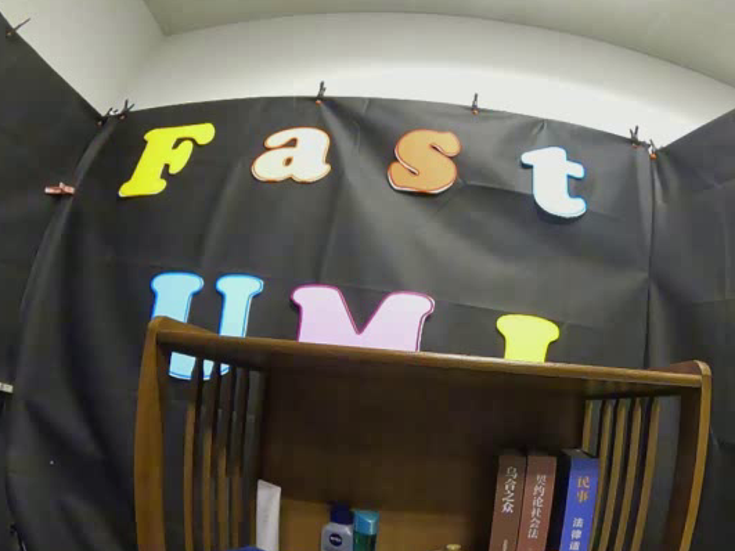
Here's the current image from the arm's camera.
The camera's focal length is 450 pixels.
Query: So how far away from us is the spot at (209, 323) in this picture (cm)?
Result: Its depth is about 115.1 centimeters.
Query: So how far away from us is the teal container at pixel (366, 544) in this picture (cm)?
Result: Its depth is about 55.0 centimeters.
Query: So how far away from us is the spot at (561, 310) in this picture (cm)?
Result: Its depth is about 108.3 centimeters.
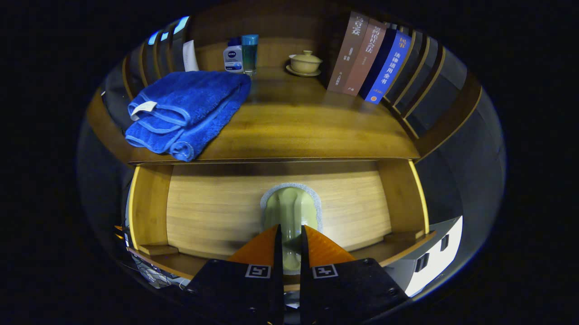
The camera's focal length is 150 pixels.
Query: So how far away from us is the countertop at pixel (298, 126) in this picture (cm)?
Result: Its depth is about 20.8 centimeters.
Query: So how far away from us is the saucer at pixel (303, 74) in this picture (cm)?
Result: Its depth is about 28.6 centimeters.
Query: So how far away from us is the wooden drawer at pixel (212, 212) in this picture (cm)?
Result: Its depth is about 24.0 centimeters.
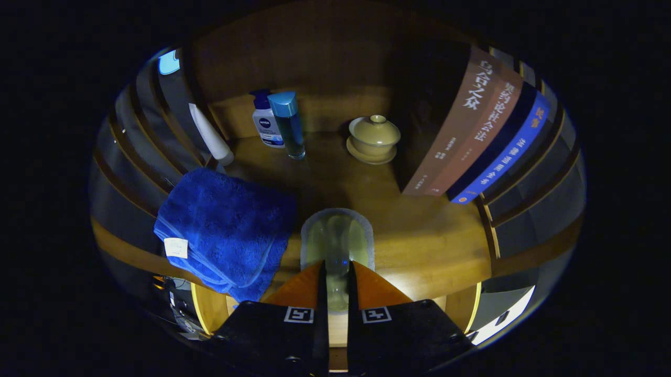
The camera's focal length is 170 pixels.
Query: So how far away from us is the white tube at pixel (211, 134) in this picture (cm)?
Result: Its depth is about 21.7 centimeters.
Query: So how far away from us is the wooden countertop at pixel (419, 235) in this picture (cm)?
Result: Its depth is about 22.4 centimeters.
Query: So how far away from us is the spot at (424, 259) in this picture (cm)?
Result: Its depth is about 20.4 centimeters.
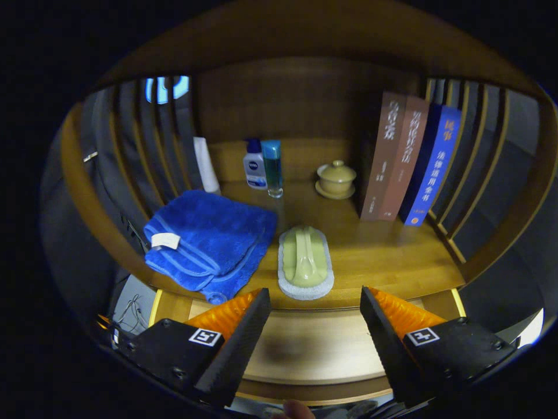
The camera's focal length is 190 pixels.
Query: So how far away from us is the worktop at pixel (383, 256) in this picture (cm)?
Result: Its depth is about 26.2 centimeters.
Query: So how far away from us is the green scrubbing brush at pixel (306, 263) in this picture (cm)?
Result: Its depth is about 21.5 centimeters.
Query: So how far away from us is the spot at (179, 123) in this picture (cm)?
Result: Its depth is about 33.1 centimeters.
